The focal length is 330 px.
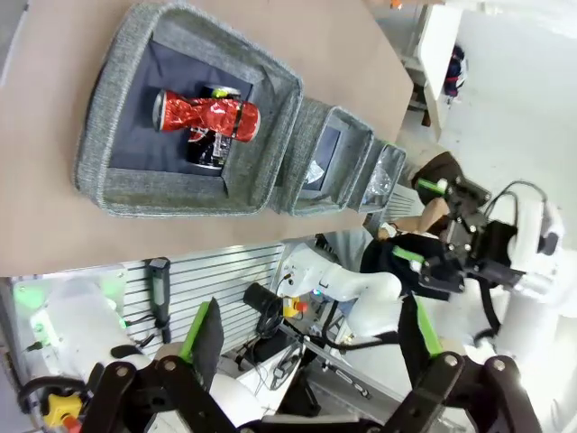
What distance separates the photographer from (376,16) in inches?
85.98

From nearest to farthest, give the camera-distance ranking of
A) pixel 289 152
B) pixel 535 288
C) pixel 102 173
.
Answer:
pixel 102 173, pixel 535 288, pixel 289 152

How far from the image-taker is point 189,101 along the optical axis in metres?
0.346

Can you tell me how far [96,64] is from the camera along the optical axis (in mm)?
276

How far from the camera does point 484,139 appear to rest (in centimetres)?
315.2

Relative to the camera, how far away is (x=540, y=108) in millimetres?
2667

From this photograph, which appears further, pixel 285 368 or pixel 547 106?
pixel 547 106

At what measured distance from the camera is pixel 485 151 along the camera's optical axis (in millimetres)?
3162

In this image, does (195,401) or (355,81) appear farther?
(355,81)

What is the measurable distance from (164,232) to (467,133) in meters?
3.672

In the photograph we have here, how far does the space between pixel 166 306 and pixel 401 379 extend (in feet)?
12.708

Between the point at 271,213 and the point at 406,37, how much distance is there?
7.894 ft

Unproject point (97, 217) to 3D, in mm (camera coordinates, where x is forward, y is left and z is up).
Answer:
(358, 243, 4)

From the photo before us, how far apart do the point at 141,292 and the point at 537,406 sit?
3185mm

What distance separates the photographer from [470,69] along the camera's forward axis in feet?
8.883

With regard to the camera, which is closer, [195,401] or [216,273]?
[195,401]

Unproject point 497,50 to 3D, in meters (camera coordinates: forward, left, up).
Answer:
(2.205, -1.810, 1.515)

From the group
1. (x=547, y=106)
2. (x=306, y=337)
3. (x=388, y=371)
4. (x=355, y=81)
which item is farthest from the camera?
(x=388, y=371)

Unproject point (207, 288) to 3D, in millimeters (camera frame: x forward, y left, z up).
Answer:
(851, 229, -180)

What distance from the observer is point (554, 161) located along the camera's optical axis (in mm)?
2750

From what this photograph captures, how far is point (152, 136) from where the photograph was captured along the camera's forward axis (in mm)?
377

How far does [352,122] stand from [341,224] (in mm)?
419

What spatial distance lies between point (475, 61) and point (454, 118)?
85.4 centimetres
